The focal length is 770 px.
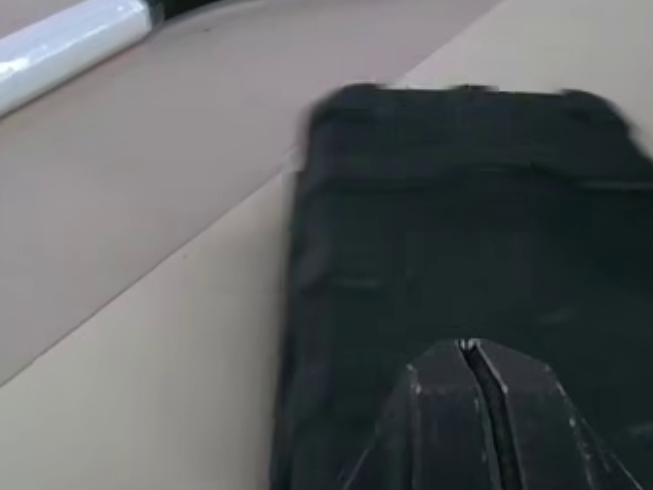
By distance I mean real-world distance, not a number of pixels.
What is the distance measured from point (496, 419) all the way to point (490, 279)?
0.449ft

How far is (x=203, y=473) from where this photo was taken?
21.7cm

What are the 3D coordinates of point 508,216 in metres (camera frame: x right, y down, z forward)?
(0.054, -0.008, 0.226)

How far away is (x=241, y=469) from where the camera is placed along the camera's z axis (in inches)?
8.61

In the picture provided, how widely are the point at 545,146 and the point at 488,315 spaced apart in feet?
0.295

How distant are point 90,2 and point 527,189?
302 millimetres

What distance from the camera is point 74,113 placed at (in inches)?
14.78

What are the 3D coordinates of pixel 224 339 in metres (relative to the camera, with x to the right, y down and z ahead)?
(-0.034, 0.032, 0.261)

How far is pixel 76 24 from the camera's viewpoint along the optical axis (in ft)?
1.394

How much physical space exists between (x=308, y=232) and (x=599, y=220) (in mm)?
87

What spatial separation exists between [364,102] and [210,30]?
0.672ft

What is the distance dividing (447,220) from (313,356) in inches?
2.56

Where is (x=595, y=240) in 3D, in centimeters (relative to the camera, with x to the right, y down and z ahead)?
(7.8, -0.1, 21.7)

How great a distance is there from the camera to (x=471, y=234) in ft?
0.721

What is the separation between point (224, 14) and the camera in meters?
0.479

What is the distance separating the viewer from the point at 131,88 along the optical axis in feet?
1.301

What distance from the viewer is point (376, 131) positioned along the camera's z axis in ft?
0.877

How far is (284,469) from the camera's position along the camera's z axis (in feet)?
0.579
